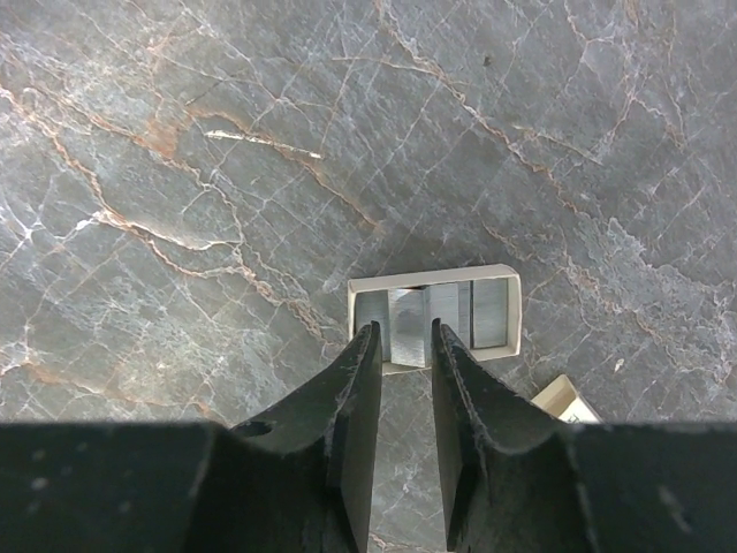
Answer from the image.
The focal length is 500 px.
**Question:** Tell me the distance from the camera to pixel (290, 339). Give it in cm.
**Answer:** Roughly 17 centimetres

**Question:** Nearer to camera: pixel (571, 243), or pixel (174, 456)?
**Answer:** Pixel (174, 456)

**Question:** What is the depth value of pixel (29, 69)? Give it in cm.
**Answer:** Roughly 14 centimetres

